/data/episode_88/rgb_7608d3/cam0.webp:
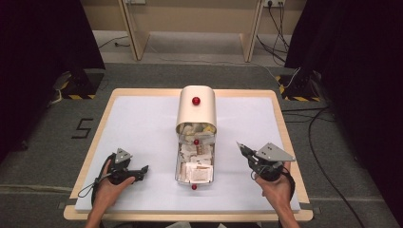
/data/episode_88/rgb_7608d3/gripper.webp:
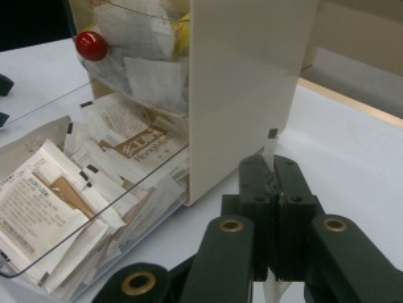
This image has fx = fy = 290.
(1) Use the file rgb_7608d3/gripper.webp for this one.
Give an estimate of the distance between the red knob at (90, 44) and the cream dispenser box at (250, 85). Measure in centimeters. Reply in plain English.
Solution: Estimated: 10.9 cm.
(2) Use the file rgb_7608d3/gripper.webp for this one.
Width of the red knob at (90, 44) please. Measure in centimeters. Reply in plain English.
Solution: I'd estimate 1.8 cm.
